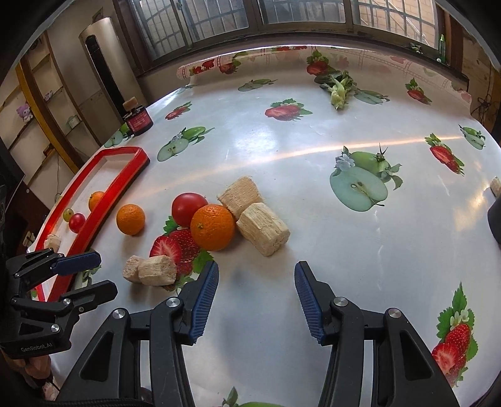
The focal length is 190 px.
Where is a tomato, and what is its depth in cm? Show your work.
Pixel: (189, 209)
Edges: (175, 221), (197, 193)
Size in pixels = √((197 - 175)² + (221 - 193)²) = 36 px
Actual size ≈ 3.2 cm
Distance from the camera = focal length × actual size / size in pixels = 190 × 3.2 / 36 = 16.9 cm
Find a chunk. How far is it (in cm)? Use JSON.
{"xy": [262, 227], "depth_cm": 13.4}
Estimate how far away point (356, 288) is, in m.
0.117
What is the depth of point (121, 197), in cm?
23.5
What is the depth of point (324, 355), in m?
0.096
